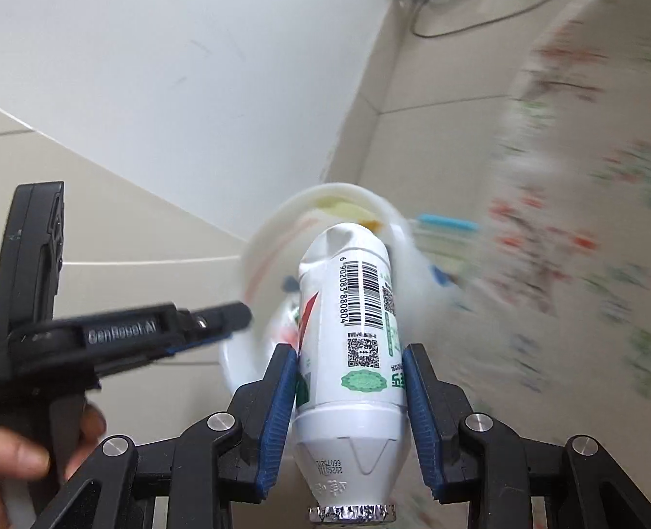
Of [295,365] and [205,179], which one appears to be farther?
[205,179]

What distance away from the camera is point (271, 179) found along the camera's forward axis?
538mm

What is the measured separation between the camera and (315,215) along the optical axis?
0.949 feet

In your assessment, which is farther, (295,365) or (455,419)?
(295,365)

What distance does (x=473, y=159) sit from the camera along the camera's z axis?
1.706ft

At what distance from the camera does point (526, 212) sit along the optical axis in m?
0.13

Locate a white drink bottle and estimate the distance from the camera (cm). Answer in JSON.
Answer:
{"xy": [349, 348], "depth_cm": 10.2}

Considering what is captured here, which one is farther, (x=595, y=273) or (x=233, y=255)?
(x=233, y=255)

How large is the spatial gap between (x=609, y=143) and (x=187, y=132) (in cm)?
49.8

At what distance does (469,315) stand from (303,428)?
0.09 m

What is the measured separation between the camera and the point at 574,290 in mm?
103

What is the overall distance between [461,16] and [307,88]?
571mm

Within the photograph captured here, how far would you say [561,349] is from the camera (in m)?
0.10

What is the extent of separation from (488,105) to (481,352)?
601 millimetres

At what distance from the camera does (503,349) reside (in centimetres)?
11.9

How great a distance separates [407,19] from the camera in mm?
759

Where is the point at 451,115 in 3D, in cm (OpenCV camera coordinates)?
(26.4, -31.7, 58.1)

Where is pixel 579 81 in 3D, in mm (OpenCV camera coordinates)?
(142, -103, 113)
